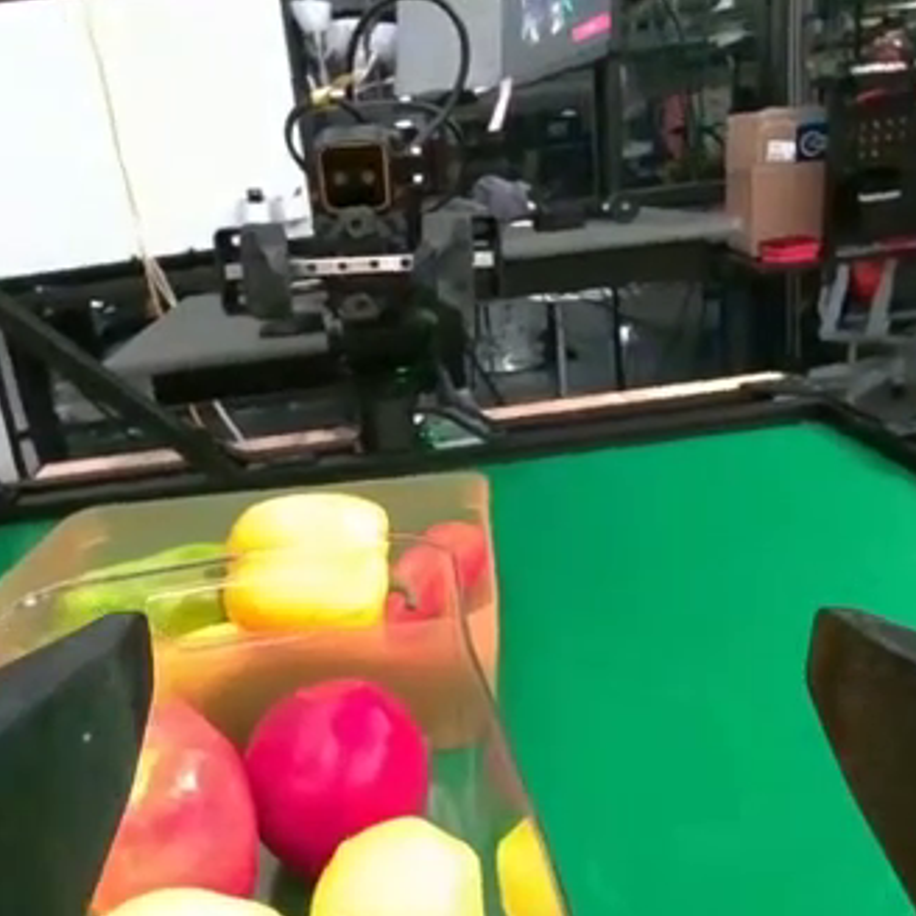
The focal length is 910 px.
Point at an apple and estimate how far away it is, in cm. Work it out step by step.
Pixel: (333, 772)
Edges: (259, 812), (412, 720)
Size in pixels = √((412 − 259)² + (812 − 720)²) = 179 px
Physical size ≈ 6.3 cm
Distance = focal length × physical size / size in pixels = 910 × 6.3 / 179 = 32.0 cm
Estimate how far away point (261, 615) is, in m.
0.398
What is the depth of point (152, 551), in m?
0.531
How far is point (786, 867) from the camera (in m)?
0.313
